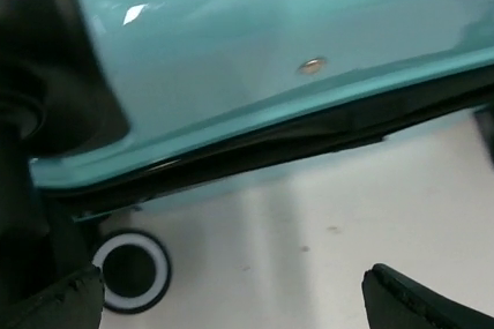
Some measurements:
<question>If this image loads line by line from the top down, which of the teal shell seen at (326, 7) or the white-rimmed wheel seen at (131, 269) appears on screen first?
[A] the white-rimmed wheel
[B] the teal shell</question>
<answer>[B]</answer>
<question>From the camera's view, would pushing the white-rimmed wheel seen at (131, 269) on its left side make it slide toward the teal shell seen at (326, 7)?
[A] no
[B] yes</question>
<answer>[B]</answer>
<question>Knock the white-rimmed wheel seen at (131, 269) into the teal shell seen at (326, 7): which way does the teal shell seen at (326, 7) go on camera, right or left?
[A] left
[B] right</question>
<answer>[B]</answer>
